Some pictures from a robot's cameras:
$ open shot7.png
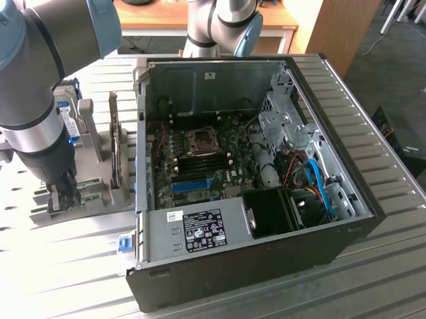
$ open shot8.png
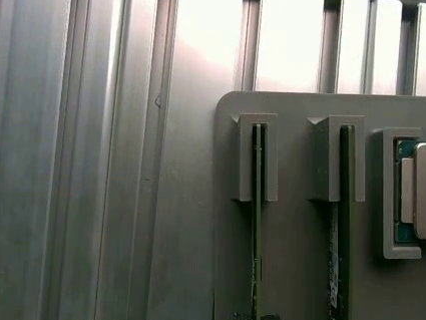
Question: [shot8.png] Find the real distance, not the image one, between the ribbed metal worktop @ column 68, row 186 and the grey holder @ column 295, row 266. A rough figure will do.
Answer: approximately 11 cm

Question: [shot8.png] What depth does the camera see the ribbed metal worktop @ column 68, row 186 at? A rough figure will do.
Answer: approximately 18 cm

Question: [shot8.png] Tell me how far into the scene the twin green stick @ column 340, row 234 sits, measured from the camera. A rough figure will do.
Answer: approximately 16 cm

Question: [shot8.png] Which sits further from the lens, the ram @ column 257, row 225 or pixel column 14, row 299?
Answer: pixel column 14, row 299

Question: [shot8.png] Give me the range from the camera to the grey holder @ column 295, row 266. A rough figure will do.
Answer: approximately 17 cm

